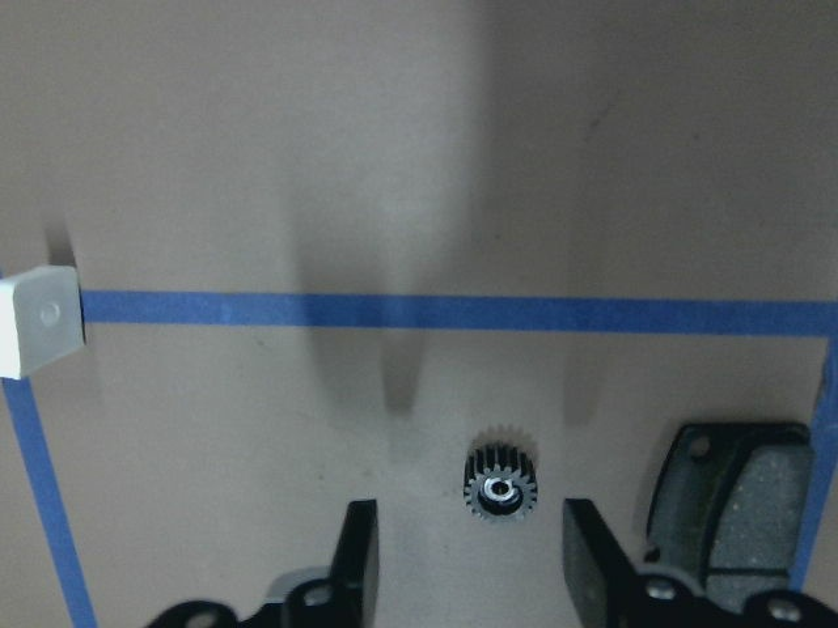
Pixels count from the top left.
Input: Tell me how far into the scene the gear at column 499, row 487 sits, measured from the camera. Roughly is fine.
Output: approximately 0.18 metres
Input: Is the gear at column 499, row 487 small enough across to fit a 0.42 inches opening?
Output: no
